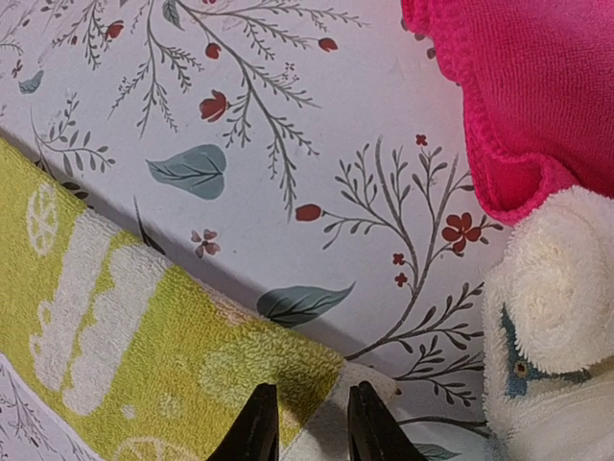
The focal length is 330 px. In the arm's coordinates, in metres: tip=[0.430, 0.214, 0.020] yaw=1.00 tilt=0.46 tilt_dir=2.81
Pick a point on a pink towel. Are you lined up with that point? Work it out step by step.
Pink towel: pixel (531, 61)
Spot straight below the gripper: (314, 387)
Error right in the picture: about 0.061 m
Error up in the picture: about 0.092 m
Picture right, in the arm's axes = (cos(yaw), sin(yaw)) = (cos(1.00), sin(1.00)) = (0.540, 0.841)
Picture up, in the arm's axes = (-sin(yaw), cos(yaw)) = (-0.841, 0.540)
Move = error right * picture right + error up * picture up = 0.061 * (0.540, 0.841) + 0.092 * (-0.841, 0.540) = (-0.044, 0.101) m
Target = tip + move = (0.430, 0.214) + (-0.044, 0.101) = (0.386, 0.315) m
Distance to move = sqrt((-0.044)^2 + 0.101^2) = 0.110 m
Lined up (within 0.02 m)? 0.110 >= 0.02, so no
